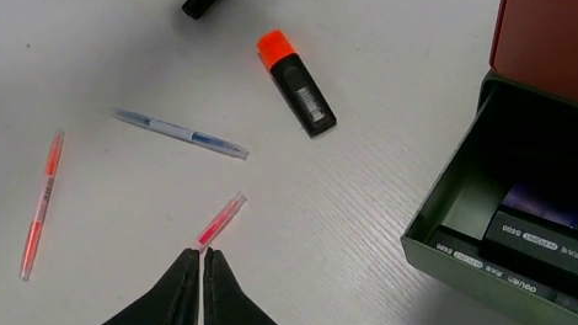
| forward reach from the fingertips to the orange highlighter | 0.247 metres |
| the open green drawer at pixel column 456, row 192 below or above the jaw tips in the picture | above |
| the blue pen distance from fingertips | 0.298 metres |
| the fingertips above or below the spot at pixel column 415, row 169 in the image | below |
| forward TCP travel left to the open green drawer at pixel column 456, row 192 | 0.087 metres |
